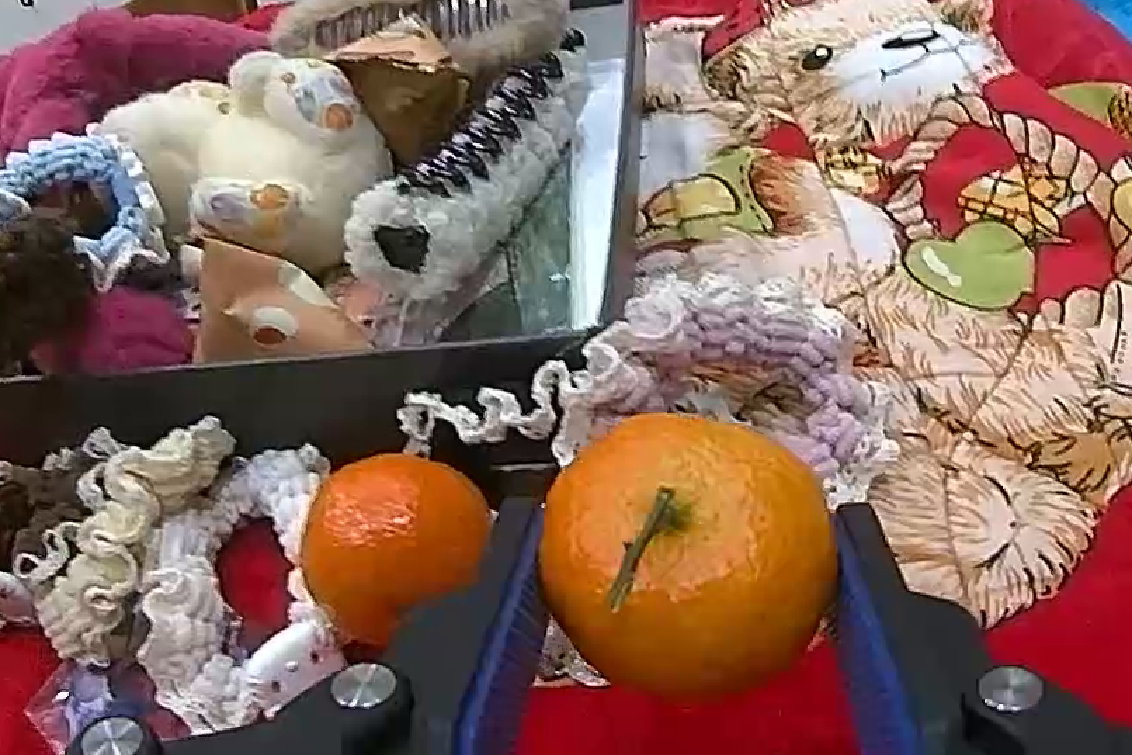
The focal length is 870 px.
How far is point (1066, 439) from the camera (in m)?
0.18
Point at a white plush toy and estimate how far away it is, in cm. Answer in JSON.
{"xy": [267, 155], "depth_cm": 22.6}
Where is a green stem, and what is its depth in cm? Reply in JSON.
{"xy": [666, 498], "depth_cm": 10.2}
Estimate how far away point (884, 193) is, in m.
0.26
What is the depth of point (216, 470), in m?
0.18
